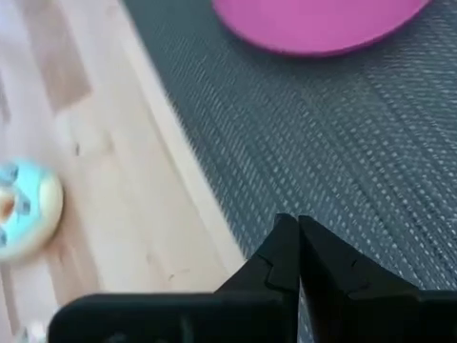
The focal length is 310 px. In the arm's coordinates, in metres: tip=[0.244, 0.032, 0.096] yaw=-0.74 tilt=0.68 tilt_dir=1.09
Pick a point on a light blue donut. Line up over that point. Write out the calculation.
Light blue donut: at (20, 175)
Where the gripper would land: (317, 247)
Error right in the image ~ -0.233 m
Error up in the image ~ 0.057 m
Image right, in the arm's axes = (cos(yaw), sin(yaw)) = (cos(-0.74), sin(-0.74)) = (0.738, -0.674)
Image up, in the arm's axes = (-sin(yaw), cos(yaw)) = (0.674, 0.738)
Move = error right * image right + error up * image up = -0.233 * (0.738, -0.674) + 0.057 * (0.674, 0.738) = (-0.134, 0.199) m
Goal = tip + move = (0.244, 0.032) + (-0.134, 0.199) = (0.110, 0.231) m
Length of the move = sqrt((-0.134)**2 + 0.199**2) = 0.240 m
Lined up to begin with (within 0.02 m)? 0.240 >= 0.02, so no
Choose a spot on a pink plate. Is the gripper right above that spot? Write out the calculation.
Pink plate: at (301, 28)
Where the gripper would land: (317, 247)
Error right in the image ~ -0.005 m
Error up in the image ~ 0.179 m
Image right, in the arm's axes = (cos(yaw), sin(yaw)) = (cos(-0.74), sin(-0.74)) = (0.738, -0.674)
Image up, in the arm's axes = (-sin(yaw), cos(yaw)) = (0.674, 0.738)
Move = error right * image right + error up * image up = -0.005 * (0.738, -0.674) + 0.179 * (0.674, 0.738) = (0.117, 0.135) m
Goal = tip + move = (0.244, 0.032) + (0.117, 0.135) = (0.361, 0.167) m
Length of the move = sqrt(0.117**2 + 0.135**2) = 0.179 m
Lined up (within 0.02 m)? 0.179 >= 0.02, so no
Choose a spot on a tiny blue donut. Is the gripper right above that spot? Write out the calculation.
Tiny blue donut: at (13, 200)
Where the gripper would land: (317, 247)
Error right in the image ~ -0.234 m
Error up in the image ~ 0.037 m
Image right, in the arm's axes = (cos(yaw), sin(yaw)) = (cos(-0.74), sin(-0.74)) = (0.738, -0.674)
Image up, in the arm's axes = (-sin(yaw), cos(yaw)) = (0.674, 0.738)
Move = error right * image right + error up * image up = -0.234 * (0.738, -0.674) + 0.037 * (0.674, 0.738) = (-0.148, 0.185) m
Goal = tip + move = (0.244, 0.032) + (-0.148, 0.185) = (0.096, 0.217) m
Length of the move = sqrt((-0.148)**2 + 0.185**2) = 0.237 m
Lined up (within 0.02 m)? 0.237 >= 0.02, so no
